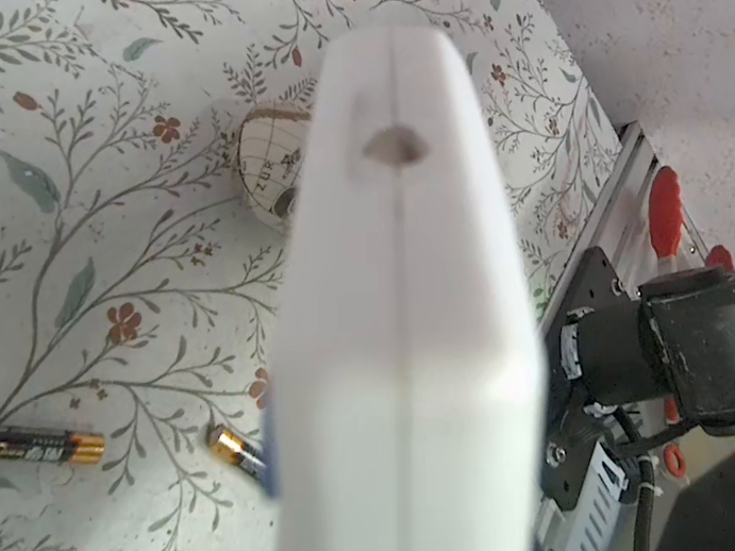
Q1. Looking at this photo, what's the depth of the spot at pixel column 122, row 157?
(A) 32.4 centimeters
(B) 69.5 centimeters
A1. (A) 32.4 centimeters

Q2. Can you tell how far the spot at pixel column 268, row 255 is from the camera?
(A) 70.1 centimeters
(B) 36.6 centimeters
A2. (B) 36.6 centimeters

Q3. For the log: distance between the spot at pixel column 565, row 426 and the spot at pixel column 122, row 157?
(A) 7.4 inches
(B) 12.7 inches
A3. (B) 12.7 inches

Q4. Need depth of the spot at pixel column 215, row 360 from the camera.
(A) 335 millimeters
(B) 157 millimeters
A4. (A) 335 millimeters

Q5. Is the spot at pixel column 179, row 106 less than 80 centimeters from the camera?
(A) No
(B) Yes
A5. (B) Yes

